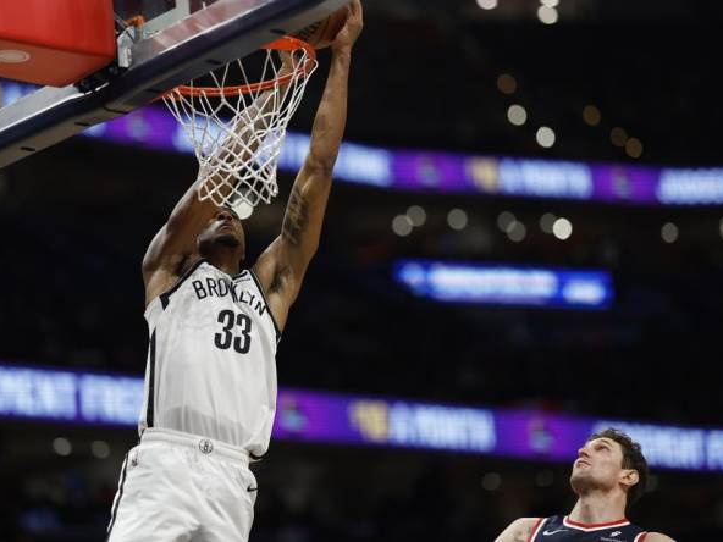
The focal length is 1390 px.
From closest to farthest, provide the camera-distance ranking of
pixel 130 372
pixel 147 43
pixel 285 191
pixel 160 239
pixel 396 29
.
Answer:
pixel 147 43 < pixel 160 239 < pixel 130 372 < pixel 285 191 < pixel 396 29

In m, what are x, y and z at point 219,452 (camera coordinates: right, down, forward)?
(-0.46, 0.58, 4.46)

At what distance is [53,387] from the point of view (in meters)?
13.5

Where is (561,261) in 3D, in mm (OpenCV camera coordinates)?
(3583, -164, 25025)

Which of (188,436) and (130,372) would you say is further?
(130,372)

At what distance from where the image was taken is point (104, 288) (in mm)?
16207

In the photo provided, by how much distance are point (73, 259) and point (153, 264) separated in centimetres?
1230

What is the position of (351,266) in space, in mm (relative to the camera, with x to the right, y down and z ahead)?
(-160, -66, 21422)

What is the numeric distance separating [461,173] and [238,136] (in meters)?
20.2

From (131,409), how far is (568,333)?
12293 mm

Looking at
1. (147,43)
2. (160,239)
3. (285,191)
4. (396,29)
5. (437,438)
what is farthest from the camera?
(396,29)

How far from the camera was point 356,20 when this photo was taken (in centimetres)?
495

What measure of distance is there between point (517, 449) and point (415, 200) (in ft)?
27.4

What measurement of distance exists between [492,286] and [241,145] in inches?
775

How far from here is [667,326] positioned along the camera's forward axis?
74.2 ft

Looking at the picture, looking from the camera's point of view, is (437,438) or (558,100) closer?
(437,438)

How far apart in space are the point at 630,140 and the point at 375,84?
18.2 feet

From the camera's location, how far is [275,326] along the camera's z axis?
189 inches

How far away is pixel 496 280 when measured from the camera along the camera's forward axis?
24241mm

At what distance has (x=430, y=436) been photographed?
17.1m

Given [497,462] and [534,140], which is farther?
[534,140]

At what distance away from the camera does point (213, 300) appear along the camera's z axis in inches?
183

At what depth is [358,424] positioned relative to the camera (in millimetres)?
16392
